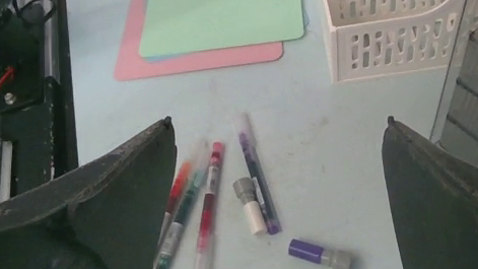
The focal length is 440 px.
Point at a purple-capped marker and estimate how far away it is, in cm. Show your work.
Position in the image: (322, 256)
Edge pixels: (289, 244), (350, 264)
Size in the image = √((350 − 289)² + (264 − 244)²) = 64 px
Actual size ≈ 5.4 cm
Depth = focal length × actual size ÷ size in the image = 440 × 5.4 ÷ 64 = 37.1 cm
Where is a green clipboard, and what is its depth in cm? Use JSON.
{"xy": [223, 3], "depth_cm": 60.8}
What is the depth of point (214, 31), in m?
0.579
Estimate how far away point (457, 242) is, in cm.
8.6
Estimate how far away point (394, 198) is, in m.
0.133
